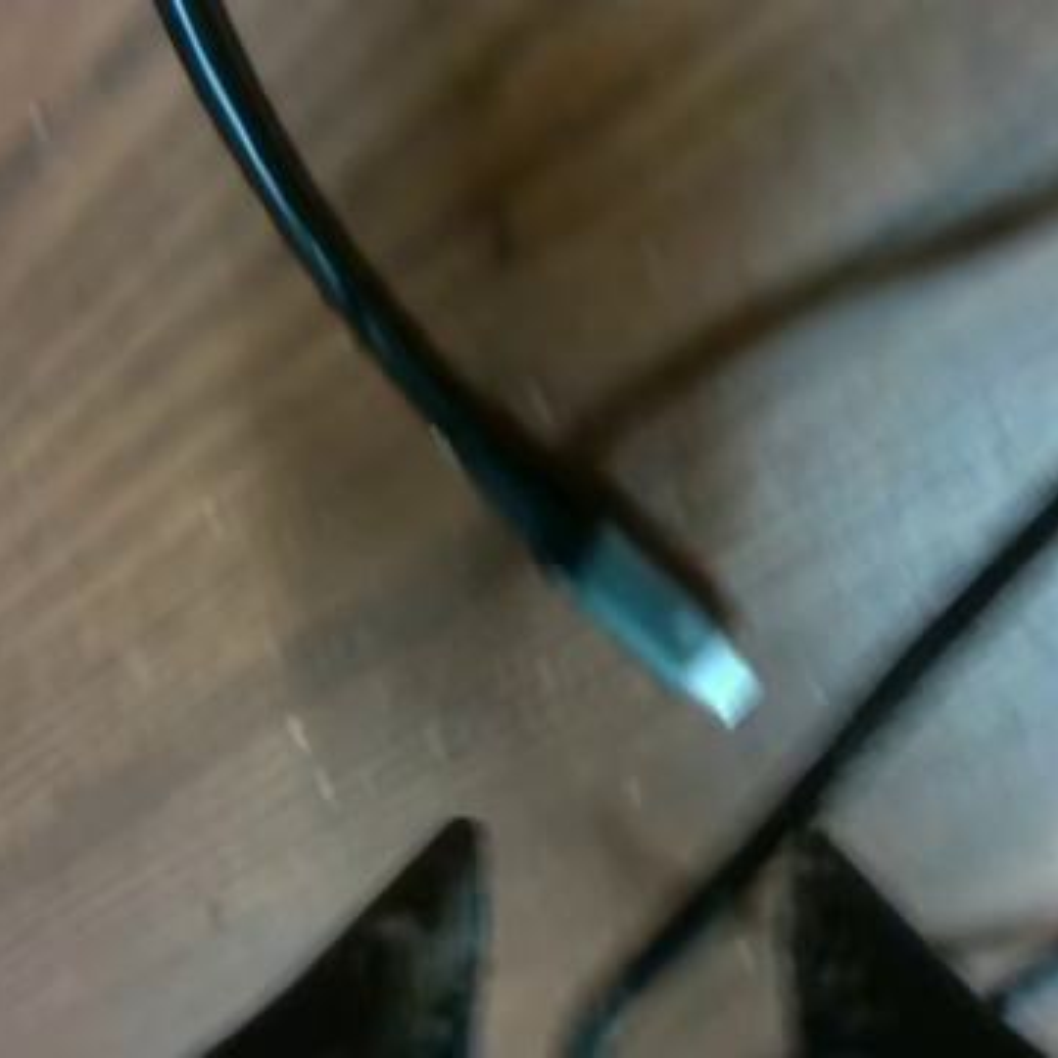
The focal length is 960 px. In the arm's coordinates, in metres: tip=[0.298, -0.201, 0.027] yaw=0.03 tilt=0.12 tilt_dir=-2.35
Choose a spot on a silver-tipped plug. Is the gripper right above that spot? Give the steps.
Silver-tipped plug: pixel (656, 618)
Going straight down, the gripper lands at: (658, 661)
Gap right in the picture ≈ 0.000 m
Gap up in the picture ≈ 0.007 m
Picture right, in the arm's axes = (cos(yaw), sin(yaw)) = (cos(0.03), sin(0.03)) = (1.000, 0.030)
Picture up, in the arm's axes = (-sin(yaw), cos(yaw)) = (-0.030, 1.000)
Move = gap right × picture right + gap up × picture up = 0.000 × (1.000, 0.030) + 0.007 × (-0.030, 1.000) = (0.000, 0.007) m
Goal = tip + move = (0.298, -0.201) + (0.000, 0.007) = (0.298, -0.194) m
Length of the move = √(0.000² + 0.007²) = 0.007 m
Lined up (within 0.02 m)? 0.007 < 0.02, so yes
